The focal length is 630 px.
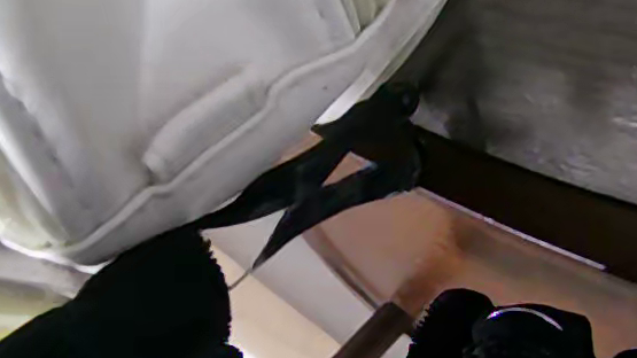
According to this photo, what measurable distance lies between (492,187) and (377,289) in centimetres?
12.6

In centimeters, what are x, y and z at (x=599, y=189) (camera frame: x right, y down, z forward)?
(5.1, 0.2, 11.1)

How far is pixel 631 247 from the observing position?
0.110m

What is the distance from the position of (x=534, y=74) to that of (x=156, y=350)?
74 millimetres

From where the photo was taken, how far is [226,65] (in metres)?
0.081

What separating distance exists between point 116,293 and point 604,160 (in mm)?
80

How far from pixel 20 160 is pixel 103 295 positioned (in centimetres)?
1.8

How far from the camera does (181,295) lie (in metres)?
0.078

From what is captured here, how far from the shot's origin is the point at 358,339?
0.248 meters

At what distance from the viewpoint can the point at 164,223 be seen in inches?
3.37

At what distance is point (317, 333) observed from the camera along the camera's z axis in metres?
0.471

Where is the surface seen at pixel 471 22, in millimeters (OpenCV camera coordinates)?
(26, -26, 109)

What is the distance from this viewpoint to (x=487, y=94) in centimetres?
11.8

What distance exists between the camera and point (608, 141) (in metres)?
0.101

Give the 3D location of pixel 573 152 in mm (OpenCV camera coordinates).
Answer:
(45, -5, 110)

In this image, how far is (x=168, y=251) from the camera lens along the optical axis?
8.2 cm
